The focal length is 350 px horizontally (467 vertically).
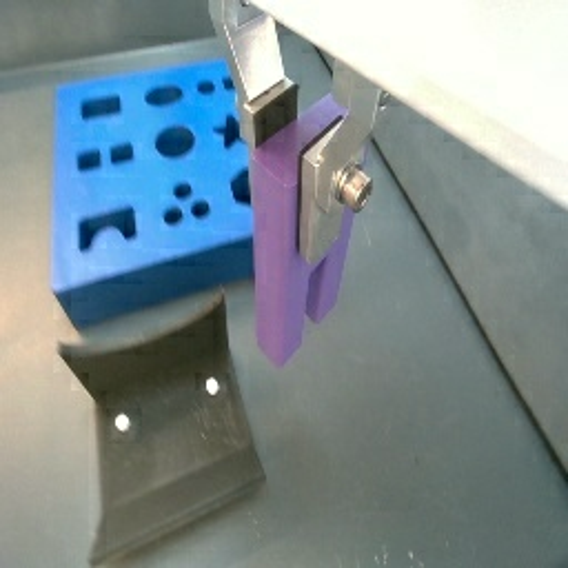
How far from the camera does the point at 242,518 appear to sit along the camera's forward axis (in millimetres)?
268

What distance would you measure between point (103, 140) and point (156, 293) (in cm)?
14.5

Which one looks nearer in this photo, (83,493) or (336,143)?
(336,143)

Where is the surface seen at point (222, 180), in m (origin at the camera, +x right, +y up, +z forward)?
(-0.056, 0.079, 0.354)

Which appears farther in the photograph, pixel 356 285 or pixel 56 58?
pixel 56 58

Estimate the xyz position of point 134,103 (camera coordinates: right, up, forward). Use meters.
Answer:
(-0.166, 0.158, 0.399)

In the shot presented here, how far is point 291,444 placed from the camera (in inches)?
11.62

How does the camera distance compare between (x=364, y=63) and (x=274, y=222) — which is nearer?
(x=364, y=63)

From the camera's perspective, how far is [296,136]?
13.8 cm

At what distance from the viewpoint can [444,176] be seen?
0.40m

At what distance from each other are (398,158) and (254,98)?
1.185 ft

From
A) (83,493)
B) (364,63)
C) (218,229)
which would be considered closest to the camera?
(364,63)

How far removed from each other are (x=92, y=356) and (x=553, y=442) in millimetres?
390

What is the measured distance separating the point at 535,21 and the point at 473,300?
1.127 ft

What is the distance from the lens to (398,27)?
71 millimetres

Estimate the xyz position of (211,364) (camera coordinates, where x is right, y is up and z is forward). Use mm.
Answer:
(-59, -55, 313)

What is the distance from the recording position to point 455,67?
66 millimetres

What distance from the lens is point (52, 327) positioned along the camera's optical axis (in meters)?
0.33

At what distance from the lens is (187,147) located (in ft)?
1.32

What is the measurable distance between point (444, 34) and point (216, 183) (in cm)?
30.3

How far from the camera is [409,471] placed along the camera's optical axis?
0.958 feet

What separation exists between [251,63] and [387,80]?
6.3 centimetres

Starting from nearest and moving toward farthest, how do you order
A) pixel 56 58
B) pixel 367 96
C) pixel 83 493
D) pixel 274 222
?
pixel 367 96 < pixel 274 222 < pixel 83 493 < pixel 56 58
